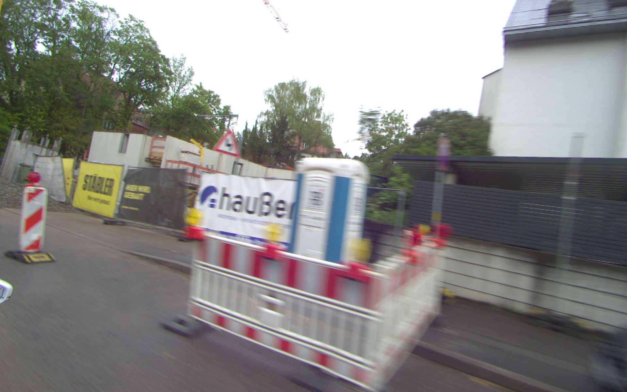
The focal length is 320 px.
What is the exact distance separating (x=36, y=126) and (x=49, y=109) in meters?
2.55

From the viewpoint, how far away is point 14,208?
433 inches

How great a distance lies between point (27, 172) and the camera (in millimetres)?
17344

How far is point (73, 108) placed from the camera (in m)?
29.0

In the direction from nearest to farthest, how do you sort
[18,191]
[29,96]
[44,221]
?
[44,221]
[18,191]
[29,96]

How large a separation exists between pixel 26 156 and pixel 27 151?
312mm

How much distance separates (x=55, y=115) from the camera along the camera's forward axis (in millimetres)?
27110

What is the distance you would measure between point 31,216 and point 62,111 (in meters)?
22.6

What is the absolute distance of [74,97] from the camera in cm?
2828

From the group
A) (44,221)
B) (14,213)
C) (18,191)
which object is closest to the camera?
(44,221)

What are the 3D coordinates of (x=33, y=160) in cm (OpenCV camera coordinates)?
(-1608, -242, 1840)

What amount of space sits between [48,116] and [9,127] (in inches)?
231

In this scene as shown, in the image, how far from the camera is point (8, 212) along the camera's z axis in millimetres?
10315

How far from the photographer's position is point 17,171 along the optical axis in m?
17.9

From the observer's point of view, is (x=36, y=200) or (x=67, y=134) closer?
(x=36, y=200)

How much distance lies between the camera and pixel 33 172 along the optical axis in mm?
16916

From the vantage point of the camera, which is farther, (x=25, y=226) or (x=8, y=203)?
(x=8, y=203)

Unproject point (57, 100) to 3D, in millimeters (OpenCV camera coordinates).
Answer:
(-21522, -8399, 26973)

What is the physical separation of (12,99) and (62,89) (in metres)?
12.0

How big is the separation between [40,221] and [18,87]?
21.9 m

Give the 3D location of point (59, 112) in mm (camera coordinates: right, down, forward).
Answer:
(-21770, -7610, 27525)

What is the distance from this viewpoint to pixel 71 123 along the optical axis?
27.0 metres

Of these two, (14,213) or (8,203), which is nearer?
(14,213)
